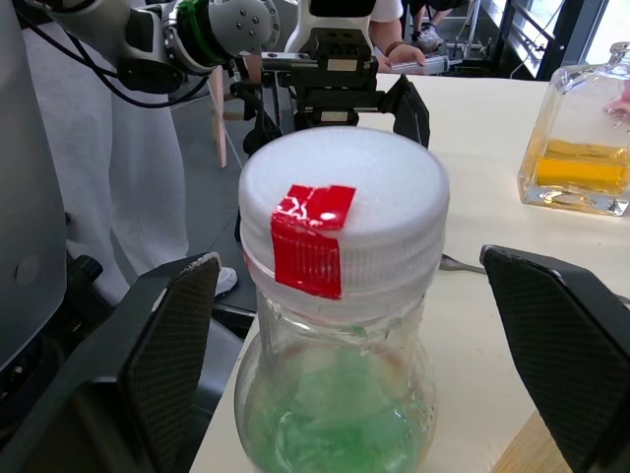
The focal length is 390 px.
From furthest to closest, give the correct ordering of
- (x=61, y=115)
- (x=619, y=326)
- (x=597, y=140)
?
(x=61, y=115)
(x=597, y=140)
(x=619, y=326)

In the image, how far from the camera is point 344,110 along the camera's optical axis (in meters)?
0.248

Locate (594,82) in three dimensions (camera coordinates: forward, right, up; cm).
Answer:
(32.5, 23.9, 12.9)

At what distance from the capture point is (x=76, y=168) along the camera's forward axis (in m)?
0.681

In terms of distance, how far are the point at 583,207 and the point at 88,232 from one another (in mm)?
793

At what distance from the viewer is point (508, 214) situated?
0.364 m

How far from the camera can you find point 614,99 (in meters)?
0.319

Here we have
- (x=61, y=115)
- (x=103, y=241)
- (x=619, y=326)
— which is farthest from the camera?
(x=103, y=241)

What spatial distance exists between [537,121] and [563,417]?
14.54 inches

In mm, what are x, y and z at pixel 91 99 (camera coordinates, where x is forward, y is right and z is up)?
(656, -383, 231)

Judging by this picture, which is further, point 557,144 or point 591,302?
point 557,144

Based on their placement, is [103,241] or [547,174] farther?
[103,241]

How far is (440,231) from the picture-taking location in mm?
85

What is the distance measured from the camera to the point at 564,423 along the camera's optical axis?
0.233 ft

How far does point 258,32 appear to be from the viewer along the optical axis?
32.6cm

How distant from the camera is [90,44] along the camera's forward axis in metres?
0.313

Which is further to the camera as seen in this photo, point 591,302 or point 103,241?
point 103,241

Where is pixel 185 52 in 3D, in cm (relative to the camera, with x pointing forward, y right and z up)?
(33.2, -11.2, 15.7)

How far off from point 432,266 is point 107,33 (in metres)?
0.332

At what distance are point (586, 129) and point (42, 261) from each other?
461 millimetres

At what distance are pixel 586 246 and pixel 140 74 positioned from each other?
41.8cm

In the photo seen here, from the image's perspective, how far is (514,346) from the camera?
0.288 feet
